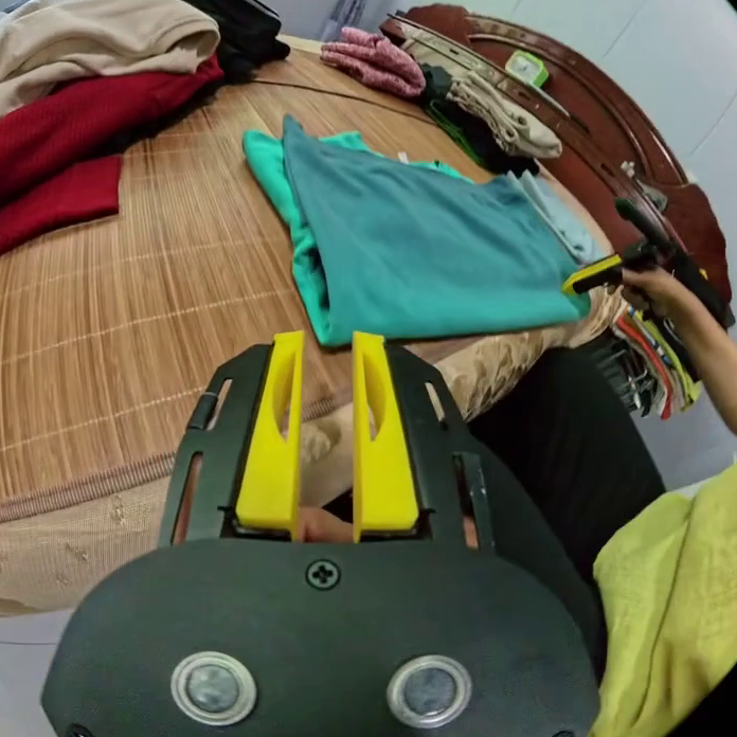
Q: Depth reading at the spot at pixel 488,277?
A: Around 414 mm.
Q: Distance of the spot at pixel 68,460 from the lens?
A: Around 124 mm.
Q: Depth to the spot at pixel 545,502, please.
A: Around 371 mm.
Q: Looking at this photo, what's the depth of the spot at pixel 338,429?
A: Around 227 mm.
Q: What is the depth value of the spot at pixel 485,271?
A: Around 417 mm.
